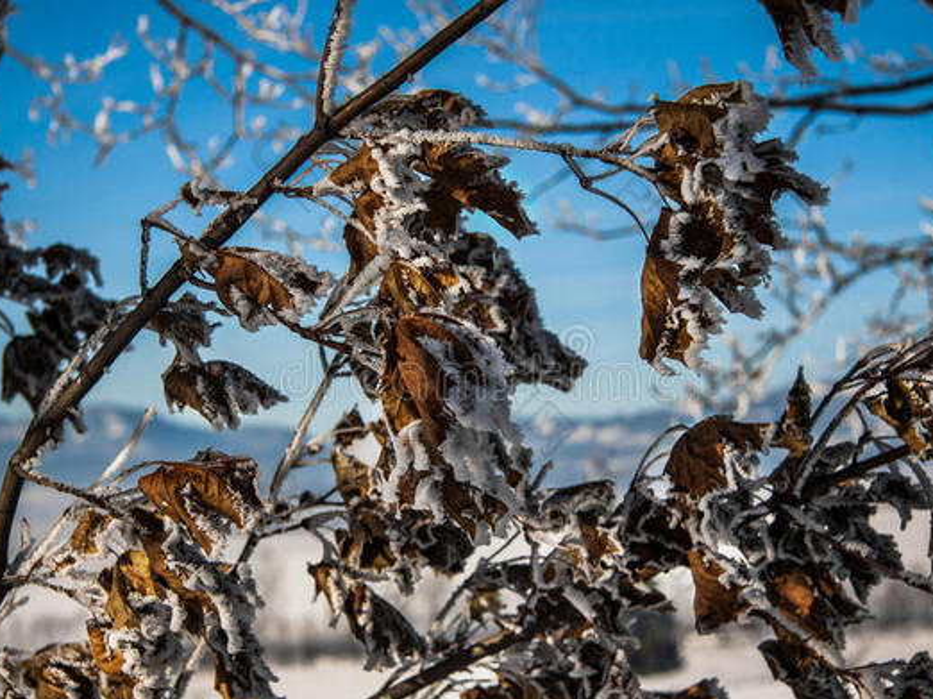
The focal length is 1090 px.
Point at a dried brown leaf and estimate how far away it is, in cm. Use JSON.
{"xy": [204, 492], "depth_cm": 49.8}
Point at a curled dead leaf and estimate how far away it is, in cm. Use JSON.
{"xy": [267, 285], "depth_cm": 47.6}
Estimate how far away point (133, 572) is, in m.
0.53
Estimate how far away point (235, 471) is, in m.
0.50
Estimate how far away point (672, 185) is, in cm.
45.3
